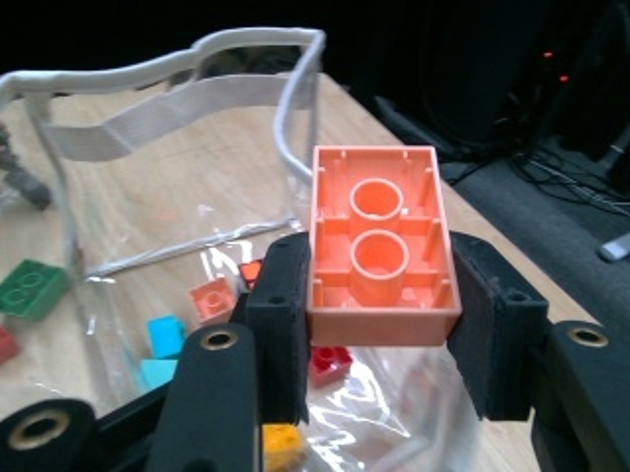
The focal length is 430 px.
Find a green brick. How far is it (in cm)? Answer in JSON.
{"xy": [28, 292], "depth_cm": 31.2}
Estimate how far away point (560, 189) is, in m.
1.794
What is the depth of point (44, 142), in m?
0.220
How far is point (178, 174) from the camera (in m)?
0.461
